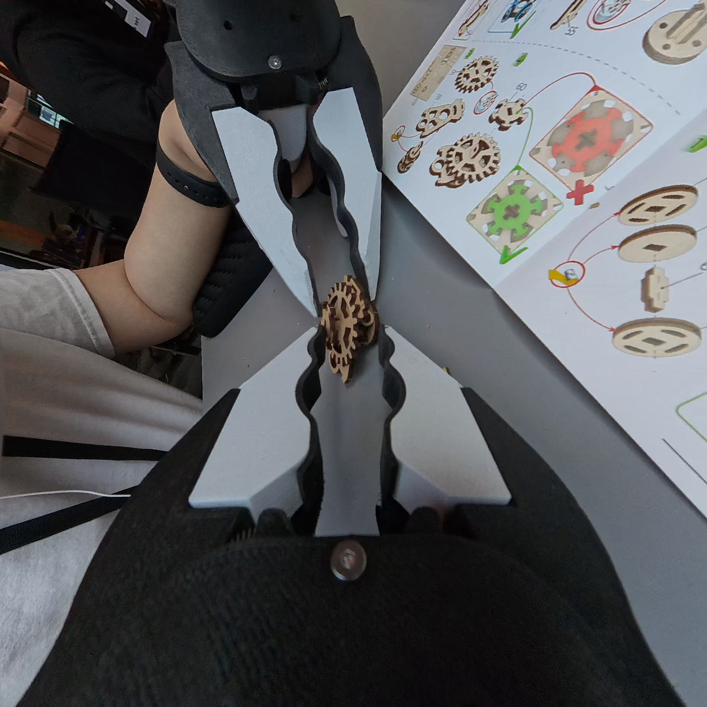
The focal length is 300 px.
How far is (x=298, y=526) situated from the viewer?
0.168m

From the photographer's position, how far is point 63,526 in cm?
21.1

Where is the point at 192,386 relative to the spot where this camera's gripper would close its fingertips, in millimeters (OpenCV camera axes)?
(-304, 75, 407)

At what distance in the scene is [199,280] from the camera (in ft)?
1.085

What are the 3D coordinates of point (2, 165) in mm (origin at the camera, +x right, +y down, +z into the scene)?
(-4691, -2504, 3959)

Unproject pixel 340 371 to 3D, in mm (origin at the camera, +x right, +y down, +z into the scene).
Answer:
(-7, 10, 164)

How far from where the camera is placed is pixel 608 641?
4.5 cm

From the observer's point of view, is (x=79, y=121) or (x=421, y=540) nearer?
(x=421, y=540)

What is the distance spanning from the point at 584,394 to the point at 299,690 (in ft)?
0.349

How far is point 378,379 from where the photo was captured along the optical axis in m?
0.160

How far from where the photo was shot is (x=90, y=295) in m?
0.314

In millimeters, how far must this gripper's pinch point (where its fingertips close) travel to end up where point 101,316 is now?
316

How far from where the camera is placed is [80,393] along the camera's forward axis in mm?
274

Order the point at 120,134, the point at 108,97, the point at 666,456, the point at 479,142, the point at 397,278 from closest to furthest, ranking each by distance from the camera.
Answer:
the point at 666,456 → the point at 479,142 → the point at 397,278 → the point at 108,97 → the point at 120,134

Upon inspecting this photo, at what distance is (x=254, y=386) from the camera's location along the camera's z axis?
95 mm

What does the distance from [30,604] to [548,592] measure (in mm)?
298

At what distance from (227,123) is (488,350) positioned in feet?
0.505

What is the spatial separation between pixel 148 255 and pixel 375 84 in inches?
10.64

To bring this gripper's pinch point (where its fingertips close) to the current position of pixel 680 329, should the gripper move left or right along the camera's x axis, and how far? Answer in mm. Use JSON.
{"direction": "right", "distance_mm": 93}

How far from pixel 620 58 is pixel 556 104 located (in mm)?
18

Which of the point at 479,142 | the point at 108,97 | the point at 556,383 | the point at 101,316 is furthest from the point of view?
the point at 108,97

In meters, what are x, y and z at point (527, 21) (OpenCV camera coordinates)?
(0.074, -0.141, 0.126)

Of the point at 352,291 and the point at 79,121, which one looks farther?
the point at 79,121

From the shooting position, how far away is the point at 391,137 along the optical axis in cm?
18.3

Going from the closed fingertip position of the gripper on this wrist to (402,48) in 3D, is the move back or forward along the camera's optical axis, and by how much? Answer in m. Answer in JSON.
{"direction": "forward", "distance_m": 0.047}

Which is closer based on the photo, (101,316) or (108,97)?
(101,316)

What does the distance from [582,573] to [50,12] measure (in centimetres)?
116.5
